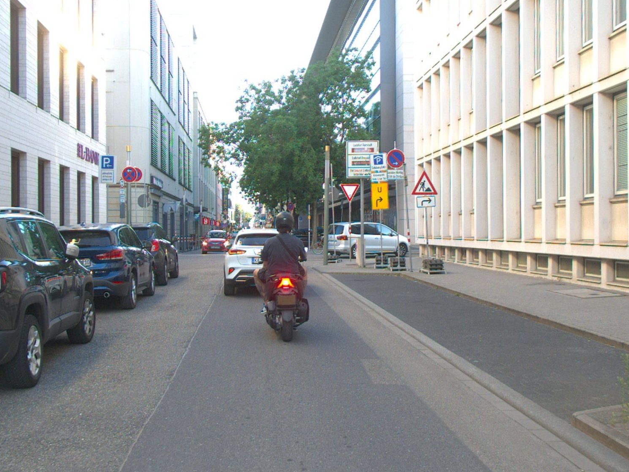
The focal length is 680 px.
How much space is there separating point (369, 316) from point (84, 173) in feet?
60.3

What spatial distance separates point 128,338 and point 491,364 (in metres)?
4.88

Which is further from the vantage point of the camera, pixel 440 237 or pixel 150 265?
pixel 440 237

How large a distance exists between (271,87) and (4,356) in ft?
132

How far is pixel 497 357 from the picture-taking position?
8190 mm

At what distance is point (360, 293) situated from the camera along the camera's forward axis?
16.4m

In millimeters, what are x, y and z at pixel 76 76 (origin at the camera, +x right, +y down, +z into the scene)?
(-8979, -5723, 25503)

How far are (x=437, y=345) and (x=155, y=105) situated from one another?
41.0 m

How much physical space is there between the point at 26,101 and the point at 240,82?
1156 inches

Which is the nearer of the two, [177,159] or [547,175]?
[547,175]

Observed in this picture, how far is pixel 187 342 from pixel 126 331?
5.18 ft

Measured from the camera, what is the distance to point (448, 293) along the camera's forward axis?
15797 mm

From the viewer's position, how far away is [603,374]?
713 centimetres

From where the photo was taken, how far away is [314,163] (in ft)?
140

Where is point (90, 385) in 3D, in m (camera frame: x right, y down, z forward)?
(-2.22, 1.42, 6.77)

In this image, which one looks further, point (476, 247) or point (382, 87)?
point (382, 87)

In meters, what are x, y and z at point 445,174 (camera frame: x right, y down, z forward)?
(4.94, -2.23, 25.91)

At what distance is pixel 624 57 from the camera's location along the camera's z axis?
13779 millimetres

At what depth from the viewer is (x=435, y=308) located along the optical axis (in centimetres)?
1294

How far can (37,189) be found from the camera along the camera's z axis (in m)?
20.8

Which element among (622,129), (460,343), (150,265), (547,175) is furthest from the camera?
(547,175)

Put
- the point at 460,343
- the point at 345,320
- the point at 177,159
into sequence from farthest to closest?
the point at 177,159
the point at 345,320
the point at 460,343

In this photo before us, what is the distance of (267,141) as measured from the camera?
138 ft
